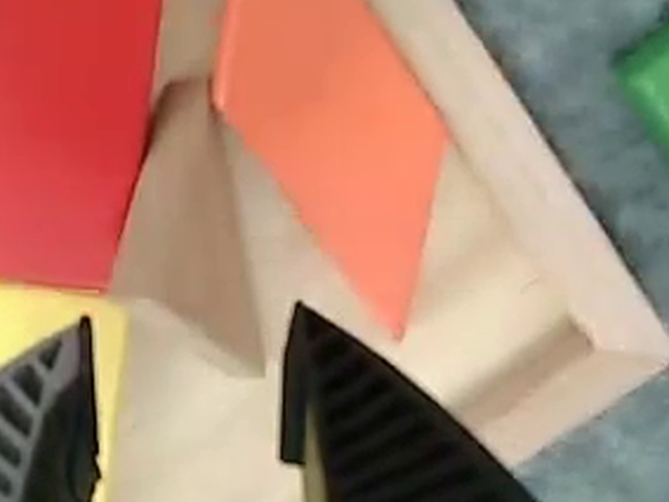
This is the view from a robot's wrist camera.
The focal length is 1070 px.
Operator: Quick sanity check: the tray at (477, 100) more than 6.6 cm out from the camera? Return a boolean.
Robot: True
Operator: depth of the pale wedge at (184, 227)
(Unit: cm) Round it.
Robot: 14
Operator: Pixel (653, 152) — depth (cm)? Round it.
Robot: 17
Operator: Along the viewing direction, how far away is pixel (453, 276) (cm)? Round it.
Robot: 17
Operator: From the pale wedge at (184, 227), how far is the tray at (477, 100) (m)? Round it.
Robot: 0.05
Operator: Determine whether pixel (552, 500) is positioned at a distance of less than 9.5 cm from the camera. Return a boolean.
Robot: False
